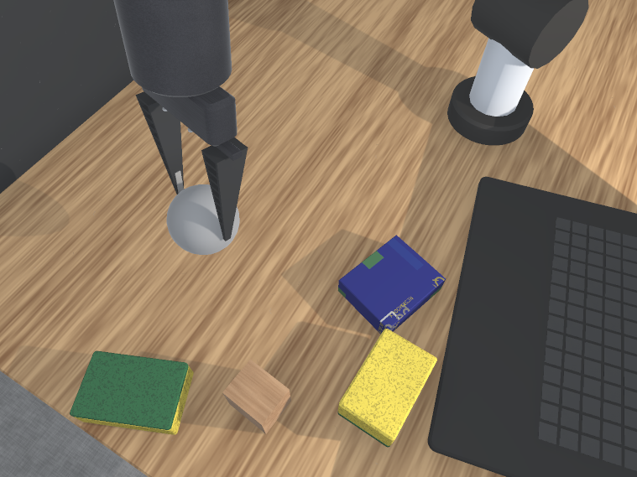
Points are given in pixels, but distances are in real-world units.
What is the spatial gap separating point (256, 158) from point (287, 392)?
1.069ft

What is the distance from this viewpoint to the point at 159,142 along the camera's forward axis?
42.5cm

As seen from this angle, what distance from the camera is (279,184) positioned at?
24.50 inches

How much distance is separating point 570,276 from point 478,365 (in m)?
0.157

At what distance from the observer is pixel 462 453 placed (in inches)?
17.39

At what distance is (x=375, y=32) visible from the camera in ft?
2.599

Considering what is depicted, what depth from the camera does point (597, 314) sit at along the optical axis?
0.513m

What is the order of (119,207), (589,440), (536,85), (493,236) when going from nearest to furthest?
(589,440) < (493,236) < (119,207) < (536,85)

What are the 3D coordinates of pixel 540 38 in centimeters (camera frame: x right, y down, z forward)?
(23.8, -21.4, 51.3)

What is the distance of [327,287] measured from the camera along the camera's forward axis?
1.787 feet

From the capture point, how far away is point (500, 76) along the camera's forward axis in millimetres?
589

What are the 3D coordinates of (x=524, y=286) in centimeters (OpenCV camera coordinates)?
(22.8, 5.3, 53.2)

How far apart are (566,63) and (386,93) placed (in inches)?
11.67

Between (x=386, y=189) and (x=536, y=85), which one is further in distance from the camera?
(x=536, y=85)

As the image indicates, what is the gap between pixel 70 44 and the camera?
23.95 inches

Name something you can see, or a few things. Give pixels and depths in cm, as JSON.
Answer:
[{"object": "laptop", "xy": [552, 342], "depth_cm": 49.7}, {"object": "sponge", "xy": [133, 392], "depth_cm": 45.3}, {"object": "ball", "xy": [197, 221], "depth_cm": 44.1}]

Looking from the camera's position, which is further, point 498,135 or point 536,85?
point 536,85

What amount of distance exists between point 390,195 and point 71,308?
39.3 cm
